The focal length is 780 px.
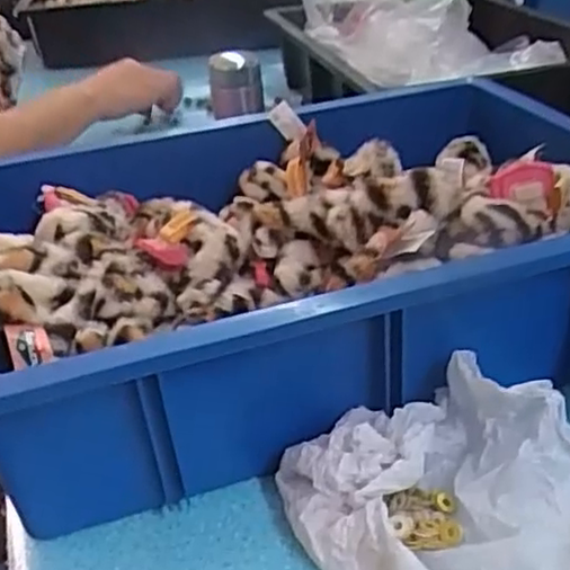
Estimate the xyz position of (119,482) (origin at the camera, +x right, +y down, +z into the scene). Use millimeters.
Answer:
(-87, 104, 405)

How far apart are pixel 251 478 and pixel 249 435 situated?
0.034 m

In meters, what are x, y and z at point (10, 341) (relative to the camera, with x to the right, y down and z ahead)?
(-0.152, 0.033, 0.440)

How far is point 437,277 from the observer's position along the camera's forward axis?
0.391 m

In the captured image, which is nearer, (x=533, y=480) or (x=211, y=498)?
(x=533, y=480)

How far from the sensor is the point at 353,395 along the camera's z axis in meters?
0.421

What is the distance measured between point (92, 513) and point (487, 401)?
21.9 centimetres

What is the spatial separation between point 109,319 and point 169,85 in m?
0.544

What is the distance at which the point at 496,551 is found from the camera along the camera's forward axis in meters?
0.350

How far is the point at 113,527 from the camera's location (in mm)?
412

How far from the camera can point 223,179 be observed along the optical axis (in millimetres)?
660

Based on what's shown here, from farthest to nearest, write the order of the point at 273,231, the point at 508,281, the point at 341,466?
the point at 273,231, the point at 508,281, the point at 341,466

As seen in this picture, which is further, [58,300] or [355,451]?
[58,300]

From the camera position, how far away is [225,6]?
47.47 inches

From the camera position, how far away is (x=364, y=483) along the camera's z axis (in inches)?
14.67

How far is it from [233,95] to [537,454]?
495 mm

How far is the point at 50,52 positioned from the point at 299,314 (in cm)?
97.6

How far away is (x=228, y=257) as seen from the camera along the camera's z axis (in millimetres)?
523

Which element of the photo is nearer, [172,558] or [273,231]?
[172,558]

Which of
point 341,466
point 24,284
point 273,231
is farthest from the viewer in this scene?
point 273,231

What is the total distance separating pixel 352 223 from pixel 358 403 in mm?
130

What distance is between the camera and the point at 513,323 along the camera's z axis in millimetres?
436

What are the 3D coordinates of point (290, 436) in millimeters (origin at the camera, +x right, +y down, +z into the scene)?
(3, 85, 427)
